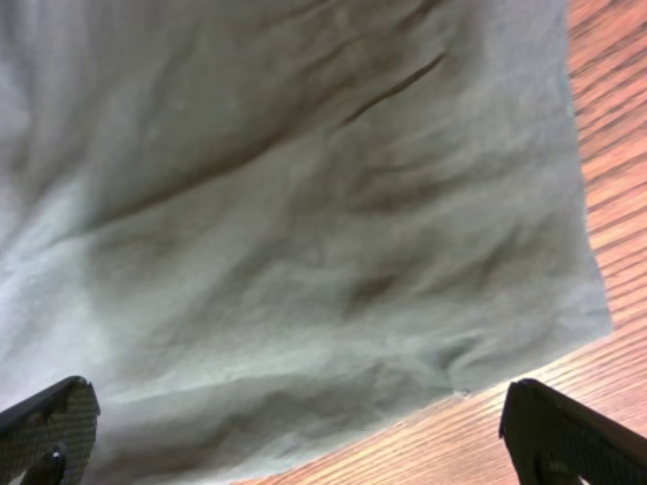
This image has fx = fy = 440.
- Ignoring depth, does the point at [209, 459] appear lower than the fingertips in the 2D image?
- Yes.
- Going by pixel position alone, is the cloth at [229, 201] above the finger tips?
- Yes.
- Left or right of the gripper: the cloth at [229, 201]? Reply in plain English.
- For the cloth, it's left.
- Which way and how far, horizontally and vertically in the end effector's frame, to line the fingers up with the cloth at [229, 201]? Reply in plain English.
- Go 2.1 cm left and 2.7 cm up.
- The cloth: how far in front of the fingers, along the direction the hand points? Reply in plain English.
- 5.3 cm more.
